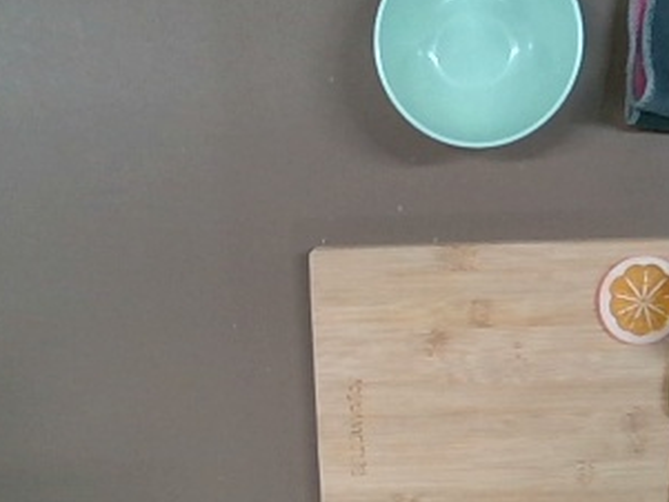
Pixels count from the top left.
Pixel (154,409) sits 595 millimetres from the camera.
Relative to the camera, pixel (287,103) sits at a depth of 563 millimetres.
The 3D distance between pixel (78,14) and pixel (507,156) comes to 287 millimetres.
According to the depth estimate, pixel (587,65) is 542 millimetres from the camera.
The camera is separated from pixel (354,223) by 567 millimetres.
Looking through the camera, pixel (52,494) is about 609 millimetres away.
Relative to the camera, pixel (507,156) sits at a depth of 553 millimetres.
